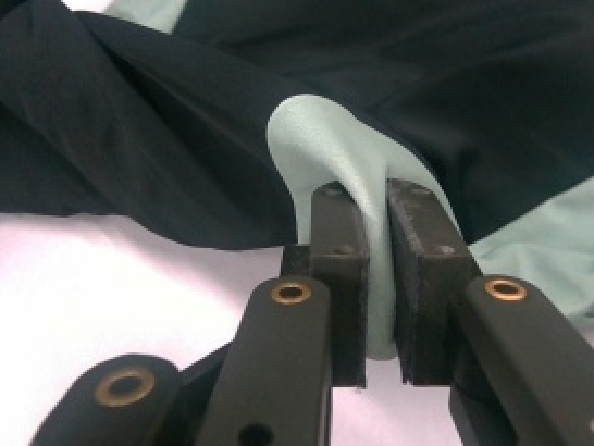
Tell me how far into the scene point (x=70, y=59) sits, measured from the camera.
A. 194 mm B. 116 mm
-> A. 194 mm
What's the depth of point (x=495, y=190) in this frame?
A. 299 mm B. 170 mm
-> B. 170 mm
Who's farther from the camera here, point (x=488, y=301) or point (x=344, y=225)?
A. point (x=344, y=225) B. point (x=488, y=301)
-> A. point (x=344, y=225)
